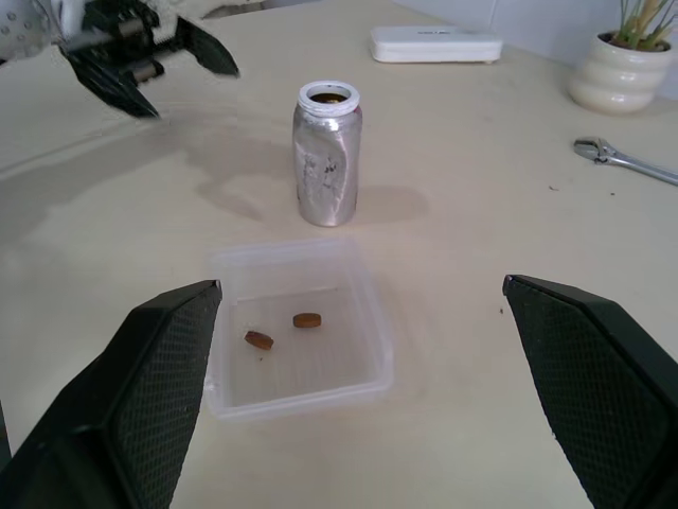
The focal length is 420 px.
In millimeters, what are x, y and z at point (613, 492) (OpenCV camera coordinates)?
(45, 37, 65)

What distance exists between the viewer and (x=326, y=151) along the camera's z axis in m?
0.296

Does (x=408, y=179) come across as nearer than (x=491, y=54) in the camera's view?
Yes

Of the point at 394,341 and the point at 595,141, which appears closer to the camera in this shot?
the point at 394,341

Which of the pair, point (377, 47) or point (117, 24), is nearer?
point (117, 24)

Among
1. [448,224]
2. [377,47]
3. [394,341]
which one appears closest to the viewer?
[394,341]

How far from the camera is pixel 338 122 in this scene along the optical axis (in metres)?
0.284

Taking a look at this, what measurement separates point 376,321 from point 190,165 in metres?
0.252

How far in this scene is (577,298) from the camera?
7.7 centimetres

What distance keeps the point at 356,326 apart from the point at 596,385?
0.688 ft

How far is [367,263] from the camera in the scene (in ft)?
1.037

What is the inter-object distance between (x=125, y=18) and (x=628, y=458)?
0.338 m

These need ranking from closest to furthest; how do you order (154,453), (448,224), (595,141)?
1. (154,453)
2. (448,224)
3. (595,141)

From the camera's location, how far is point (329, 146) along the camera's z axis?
0.293 m

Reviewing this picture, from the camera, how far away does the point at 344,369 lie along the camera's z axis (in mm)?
252

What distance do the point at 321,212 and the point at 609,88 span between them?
429 mm

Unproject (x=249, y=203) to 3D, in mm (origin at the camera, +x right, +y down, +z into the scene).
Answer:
(-73, -48, 367)

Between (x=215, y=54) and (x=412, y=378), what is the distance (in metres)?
0.281

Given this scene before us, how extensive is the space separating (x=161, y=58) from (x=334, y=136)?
14.5 cm

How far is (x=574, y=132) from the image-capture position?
48.3cm

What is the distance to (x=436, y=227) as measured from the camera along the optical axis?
0.350 metres

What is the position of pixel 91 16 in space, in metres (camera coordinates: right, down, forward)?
(-0.156, -0.157, 0.266)

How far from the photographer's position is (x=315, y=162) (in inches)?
11.98
